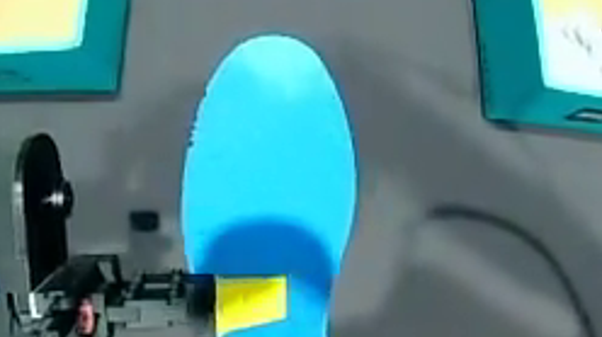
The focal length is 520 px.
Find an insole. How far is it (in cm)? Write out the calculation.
Pixel: (268, 204)
Edges: (188, 256), (338, 270)
Size in the image = √((338 - 188)² + (270 - 256)²) = 151 px
Physical size ≈ 7.7 cm
Depth = focal length · physical size / size in the image = 520 · 7.7 / 151 = 26.5 cm
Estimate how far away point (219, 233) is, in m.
0.250
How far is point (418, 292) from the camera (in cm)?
53.0
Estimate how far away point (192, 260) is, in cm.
24.9
